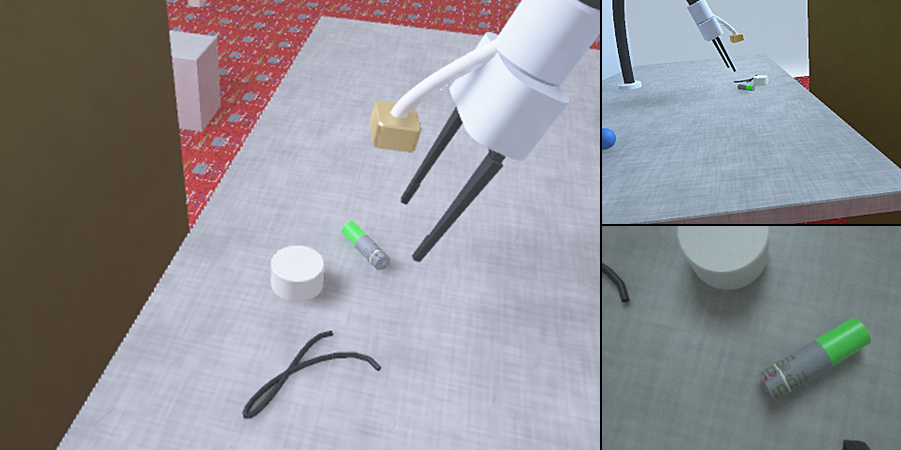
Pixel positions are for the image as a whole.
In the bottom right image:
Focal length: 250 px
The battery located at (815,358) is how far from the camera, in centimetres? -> 13.9 centimetres.
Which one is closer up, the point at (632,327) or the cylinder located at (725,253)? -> The cylinder located at (725,253).
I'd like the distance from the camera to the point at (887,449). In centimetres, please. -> 14.9 centimetres.
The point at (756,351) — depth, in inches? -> 6.2 inches.
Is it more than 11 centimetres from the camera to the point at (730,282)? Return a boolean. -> True
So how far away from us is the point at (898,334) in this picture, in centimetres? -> 15.8 centimetres.
